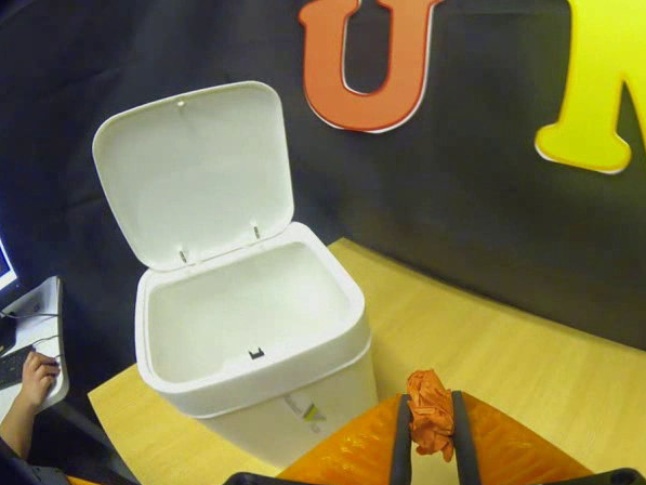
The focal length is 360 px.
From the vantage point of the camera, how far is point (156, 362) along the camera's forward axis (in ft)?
0.801

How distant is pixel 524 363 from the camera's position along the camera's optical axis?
447 mm

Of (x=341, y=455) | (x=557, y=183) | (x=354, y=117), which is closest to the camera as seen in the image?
(x=341, y=455)

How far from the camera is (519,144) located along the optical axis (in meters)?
0.370

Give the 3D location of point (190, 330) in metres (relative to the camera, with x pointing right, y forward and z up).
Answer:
(-0.164, 0.380, -0.113)

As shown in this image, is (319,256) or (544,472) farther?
(319,256)

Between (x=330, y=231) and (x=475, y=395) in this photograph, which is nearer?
(x=475, y=395)

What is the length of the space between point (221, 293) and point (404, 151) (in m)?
0.361

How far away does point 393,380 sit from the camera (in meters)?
0.493

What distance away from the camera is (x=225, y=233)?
36.7 centimetres

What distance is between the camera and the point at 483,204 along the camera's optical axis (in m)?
0.459

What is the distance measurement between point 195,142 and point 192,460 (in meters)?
0.545

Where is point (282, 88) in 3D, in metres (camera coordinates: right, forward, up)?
(-0.105, 0.653, 0.354)

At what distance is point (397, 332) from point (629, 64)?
1.893 ft

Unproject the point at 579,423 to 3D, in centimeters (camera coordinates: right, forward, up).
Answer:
(33.1, 32.0, -30.0)

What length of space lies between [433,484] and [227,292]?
0.369 metres

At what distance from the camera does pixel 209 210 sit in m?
0.347

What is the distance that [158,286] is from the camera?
0.335 meters

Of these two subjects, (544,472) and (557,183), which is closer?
(544,472)

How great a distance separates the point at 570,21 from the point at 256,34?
644 millimetres

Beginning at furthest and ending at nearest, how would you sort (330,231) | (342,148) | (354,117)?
(330,231), (342,148), (354,117)

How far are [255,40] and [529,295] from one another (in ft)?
2.707

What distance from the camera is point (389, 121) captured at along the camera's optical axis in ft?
1.673
